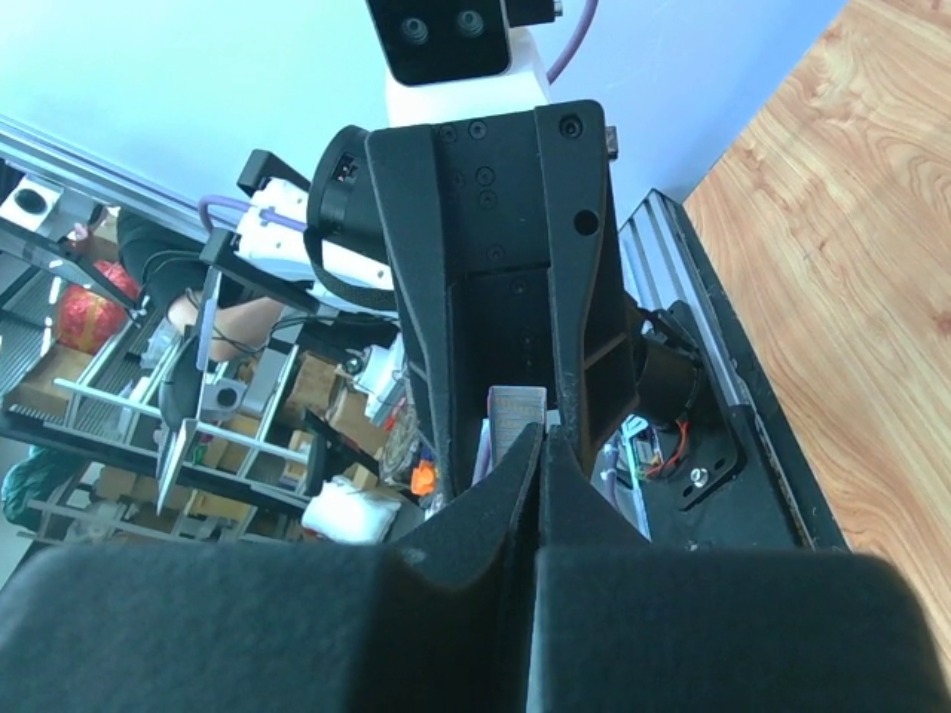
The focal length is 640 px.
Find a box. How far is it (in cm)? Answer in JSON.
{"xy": [36, 394], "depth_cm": 360.1}
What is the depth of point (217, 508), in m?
4.111
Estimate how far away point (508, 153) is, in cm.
20.1
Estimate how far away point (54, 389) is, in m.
3.643
